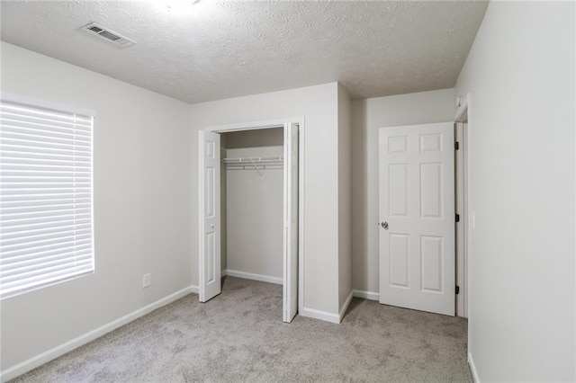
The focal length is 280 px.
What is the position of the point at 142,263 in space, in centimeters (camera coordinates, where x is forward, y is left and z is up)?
(306, 157, -78)

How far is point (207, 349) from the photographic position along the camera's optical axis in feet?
7.86

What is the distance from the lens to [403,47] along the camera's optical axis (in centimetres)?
212

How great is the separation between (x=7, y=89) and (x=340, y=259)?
3114 mm

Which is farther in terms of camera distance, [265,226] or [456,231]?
[265,226]

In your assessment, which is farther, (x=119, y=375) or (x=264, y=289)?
(x=264, y=289)

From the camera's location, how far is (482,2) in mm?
1587

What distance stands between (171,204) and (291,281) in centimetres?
171

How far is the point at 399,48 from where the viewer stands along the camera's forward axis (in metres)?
2.14

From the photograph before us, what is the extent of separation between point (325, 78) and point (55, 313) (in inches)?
123

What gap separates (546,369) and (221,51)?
2518 mm

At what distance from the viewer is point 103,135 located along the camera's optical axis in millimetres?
2689

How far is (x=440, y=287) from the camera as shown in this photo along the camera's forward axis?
305 centimetres

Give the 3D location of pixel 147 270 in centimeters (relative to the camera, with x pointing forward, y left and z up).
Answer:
(311, 155, -86)

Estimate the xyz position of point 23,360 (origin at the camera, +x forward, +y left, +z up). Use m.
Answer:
(2.12, 1.97, -1.27)

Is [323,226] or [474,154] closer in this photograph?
[474,154]

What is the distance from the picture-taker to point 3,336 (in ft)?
6.64

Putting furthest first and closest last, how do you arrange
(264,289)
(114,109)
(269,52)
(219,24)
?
(264,289)
(114,109)
(269,52)
(219,24)

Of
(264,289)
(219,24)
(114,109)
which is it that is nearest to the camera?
(219,24)

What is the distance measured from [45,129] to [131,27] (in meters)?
1.19

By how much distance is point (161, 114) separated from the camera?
3273mm

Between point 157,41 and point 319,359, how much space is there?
2704mm

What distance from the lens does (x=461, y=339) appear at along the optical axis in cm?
253
